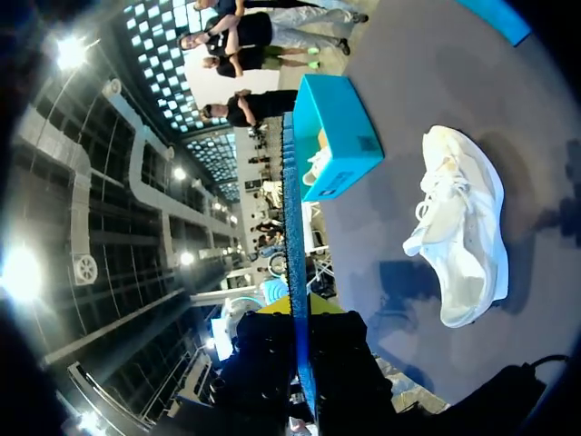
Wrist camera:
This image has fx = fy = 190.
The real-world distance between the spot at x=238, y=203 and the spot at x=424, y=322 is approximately 802 cm.
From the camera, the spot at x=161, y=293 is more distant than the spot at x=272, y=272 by 159 cm.
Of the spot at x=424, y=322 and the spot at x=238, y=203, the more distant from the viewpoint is the spot at x=238, y=203.
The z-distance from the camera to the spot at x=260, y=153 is 716 cm.
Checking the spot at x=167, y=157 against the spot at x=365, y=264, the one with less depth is the spot at x=365, y=264.
